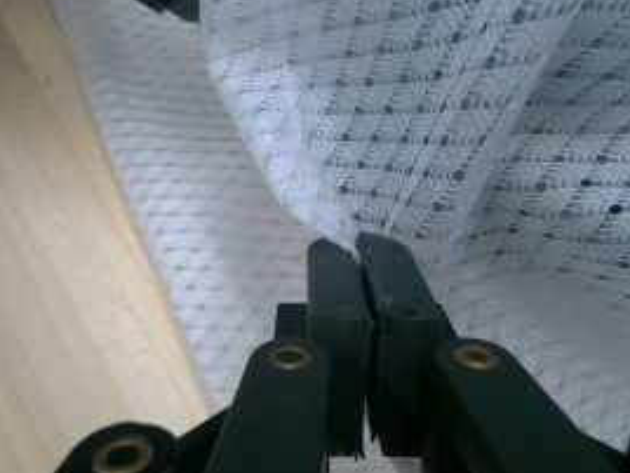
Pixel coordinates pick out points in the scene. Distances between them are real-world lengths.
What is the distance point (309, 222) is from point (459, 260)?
65 mm

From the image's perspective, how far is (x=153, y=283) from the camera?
16.3cm

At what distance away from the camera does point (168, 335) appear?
15.8 cm

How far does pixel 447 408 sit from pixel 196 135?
0.137 meters

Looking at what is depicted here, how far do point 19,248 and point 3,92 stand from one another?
65mm

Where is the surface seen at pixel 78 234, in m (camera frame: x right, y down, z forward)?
(-0.080, -0.001, 0.172)

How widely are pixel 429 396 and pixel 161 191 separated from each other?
0.398 feet

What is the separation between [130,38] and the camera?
191 millimetres

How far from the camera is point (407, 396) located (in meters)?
0.079

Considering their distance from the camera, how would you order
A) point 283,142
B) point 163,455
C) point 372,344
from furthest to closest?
point 283,142, point 372,344, point 163,455

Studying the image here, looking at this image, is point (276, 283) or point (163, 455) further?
point (276, 283)

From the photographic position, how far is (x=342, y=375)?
0.080 m

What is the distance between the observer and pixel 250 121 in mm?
126

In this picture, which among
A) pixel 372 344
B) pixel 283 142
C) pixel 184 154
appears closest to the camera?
pixel 372 344

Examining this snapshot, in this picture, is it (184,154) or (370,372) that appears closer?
(370,372)

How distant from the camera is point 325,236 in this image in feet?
0.386

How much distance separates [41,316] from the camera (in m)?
0.164

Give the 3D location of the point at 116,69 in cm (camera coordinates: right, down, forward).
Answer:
(-7.3, -6.1, 18.7)

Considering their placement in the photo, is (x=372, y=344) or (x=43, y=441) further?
(x=43, y=441)

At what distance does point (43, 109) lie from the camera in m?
0.189

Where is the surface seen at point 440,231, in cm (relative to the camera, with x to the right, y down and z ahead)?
(3.4, -0.1, 13.7)

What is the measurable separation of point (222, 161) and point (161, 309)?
53 mm

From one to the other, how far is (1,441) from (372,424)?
0.131 m
